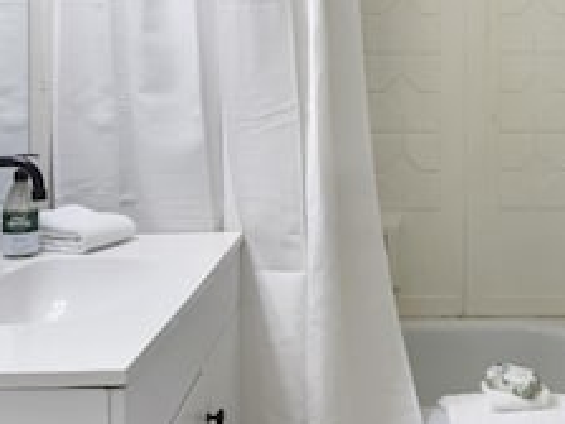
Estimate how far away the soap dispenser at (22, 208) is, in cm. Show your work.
Edges: (17, 169), (21, 258)
Physical size ≈ 19.3 cm
Size in pixels = √((21 − 17)² + (258 − 169)²) = 89 px
Focal length ≈ 720 px
Distance from the camera = focal length × physical size / size in pixels = 720 × 19.3 / 89 = 156.1 cm
